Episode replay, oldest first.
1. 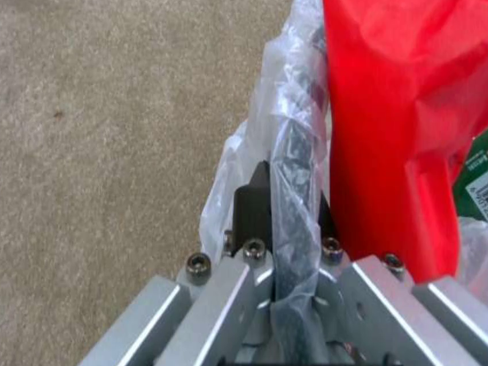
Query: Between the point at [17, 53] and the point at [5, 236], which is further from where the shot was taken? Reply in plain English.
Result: Comparing the point at [17, 53] and the point at [5, 236], the more distant object is the point at [17, 53].
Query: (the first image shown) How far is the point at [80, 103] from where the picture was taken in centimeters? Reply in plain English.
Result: In camera coordinates, the point at [80, 103] has a depth of 36.0 cm.
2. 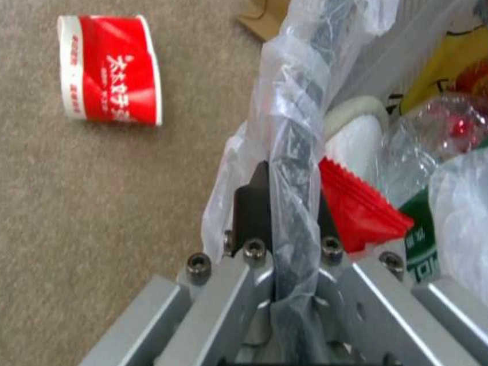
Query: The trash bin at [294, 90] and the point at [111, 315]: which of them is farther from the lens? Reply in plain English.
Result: For the trash bin at [294, 90] versus the point at [111, 315], the deeper object is the point at [111, 315].
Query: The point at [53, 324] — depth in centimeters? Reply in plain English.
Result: The image puts the point at [53, 324] at a depth of 28.5 cm.
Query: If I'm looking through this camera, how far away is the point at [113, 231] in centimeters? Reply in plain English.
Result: The distance from the camera to the point at [113, 231] is 32.3 cm.
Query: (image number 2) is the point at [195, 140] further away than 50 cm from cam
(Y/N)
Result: N.
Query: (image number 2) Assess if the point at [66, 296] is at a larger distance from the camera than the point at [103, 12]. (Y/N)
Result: N.
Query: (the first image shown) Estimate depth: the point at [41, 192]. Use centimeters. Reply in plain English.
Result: From where the picture was taken, the point at [41, 192] is about 32.0 cm away.
